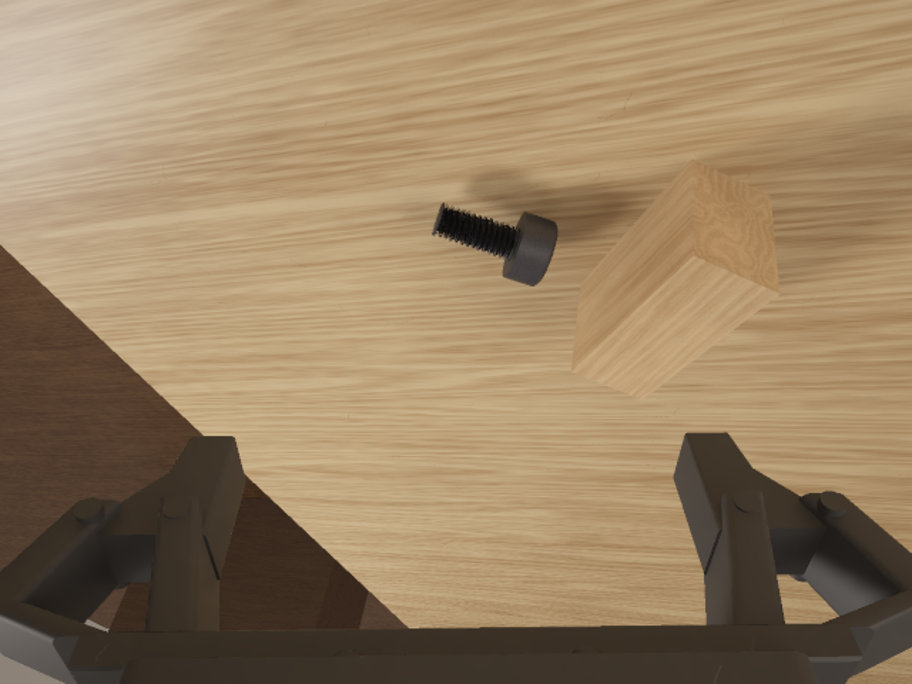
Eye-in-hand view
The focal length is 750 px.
(1) right of the claw: the spot at pixel (694,106)?
Solution: yes
(2) What is the Euclidean distance from the gripper fingertips to the bolt? [centimetres] No need to be exact. Leave out the unit.
Solution: 11
(3) Give the straight-line distance between the spot at pixel (629,512) and the tool tip. [centimetres] No need to be exact. Leave out the unit.
Solution: 29
